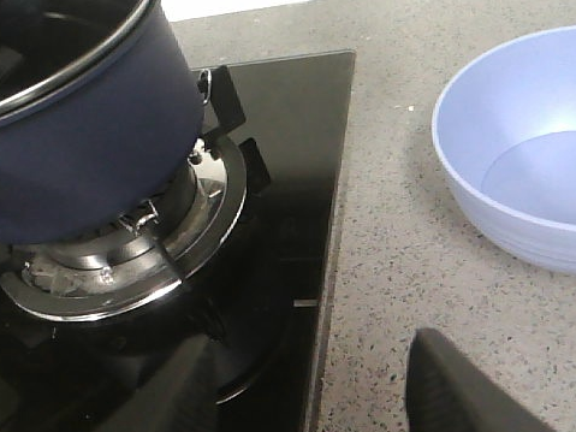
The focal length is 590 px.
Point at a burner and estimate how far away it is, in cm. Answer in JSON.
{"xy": [99, 276], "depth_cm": 36.5}
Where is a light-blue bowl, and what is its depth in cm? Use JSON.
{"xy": [564, 129], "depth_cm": 35.6}
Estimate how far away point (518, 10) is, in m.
0.487
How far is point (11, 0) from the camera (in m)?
0.303
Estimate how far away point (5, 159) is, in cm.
27.4
